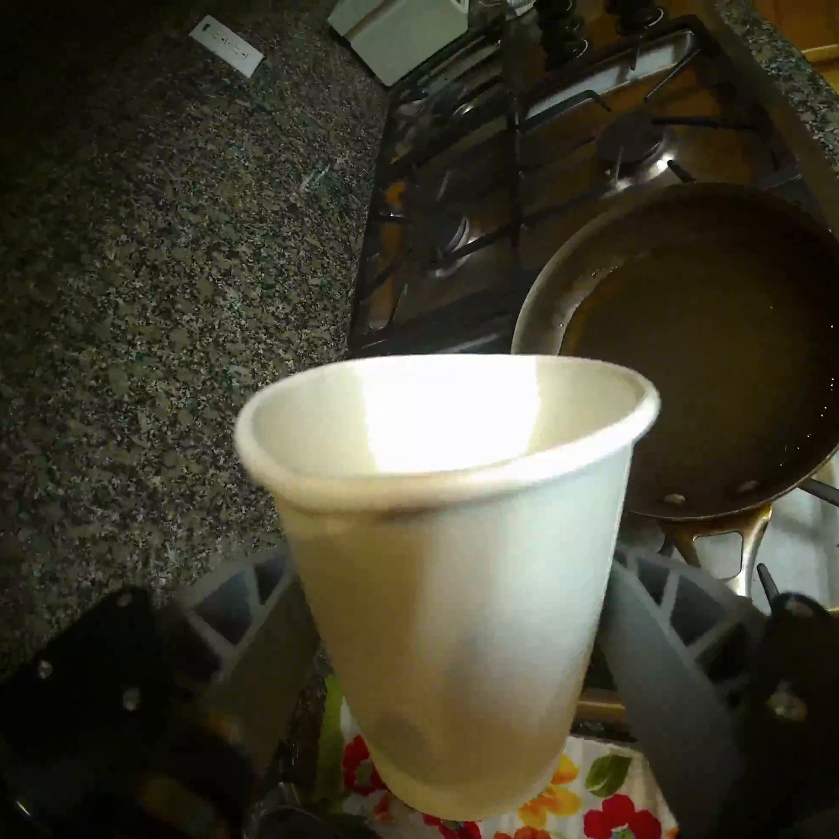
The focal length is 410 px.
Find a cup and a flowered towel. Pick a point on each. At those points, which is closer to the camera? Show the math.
Cup: pixel (446, 490), depth ≈ 5.1 cm
Flowered towel: pixel (602, 799), depth ≈ 23.0 cm
Depths: 5.1 < 23.0
Closer: cup
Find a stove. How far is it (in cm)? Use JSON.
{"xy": [564, 110], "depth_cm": 41.1}
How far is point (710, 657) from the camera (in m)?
0.063
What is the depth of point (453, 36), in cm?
67.0
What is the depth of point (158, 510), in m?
0.355
